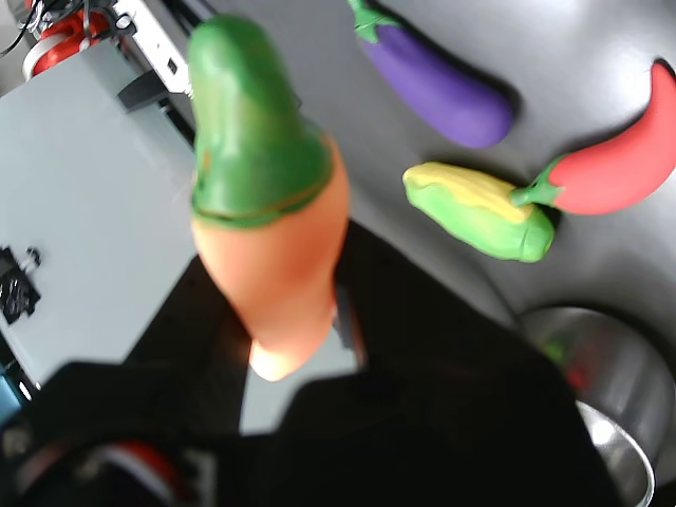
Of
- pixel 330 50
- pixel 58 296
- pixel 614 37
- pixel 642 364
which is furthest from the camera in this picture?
pixel 58 296

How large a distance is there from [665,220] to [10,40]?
3.521 ft

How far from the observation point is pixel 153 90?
553 millimetres

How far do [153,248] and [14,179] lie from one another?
222 mm

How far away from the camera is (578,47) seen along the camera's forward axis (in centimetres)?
20.1

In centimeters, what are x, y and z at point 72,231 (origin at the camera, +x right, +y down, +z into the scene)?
(-31.5, -3.0, 49.0)

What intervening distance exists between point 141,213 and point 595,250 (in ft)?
1.65

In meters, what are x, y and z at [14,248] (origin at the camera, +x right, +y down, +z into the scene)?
(-0.384, -0.009, 0.445)

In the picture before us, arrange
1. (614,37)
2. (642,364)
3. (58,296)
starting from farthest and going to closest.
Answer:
(58,296) → (642,364) → (614,37)

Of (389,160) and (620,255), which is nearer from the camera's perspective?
(620,255)

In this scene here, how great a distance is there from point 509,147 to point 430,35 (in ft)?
0.30

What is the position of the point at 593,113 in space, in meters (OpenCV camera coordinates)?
(0.158, -0.085, 0.219)

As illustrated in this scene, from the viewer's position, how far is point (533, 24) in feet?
0.70

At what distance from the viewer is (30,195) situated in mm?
468

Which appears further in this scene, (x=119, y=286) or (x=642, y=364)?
(x=119, y=286)

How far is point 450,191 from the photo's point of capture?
0.29m

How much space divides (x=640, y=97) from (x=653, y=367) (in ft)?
0.60

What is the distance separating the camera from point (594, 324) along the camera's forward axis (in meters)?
0.27

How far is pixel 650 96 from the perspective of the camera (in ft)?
0.60

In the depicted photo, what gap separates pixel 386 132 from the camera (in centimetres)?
35.3

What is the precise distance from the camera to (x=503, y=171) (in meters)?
0.29

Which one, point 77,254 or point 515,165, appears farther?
point 77,254

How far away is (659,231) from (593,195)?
65mm
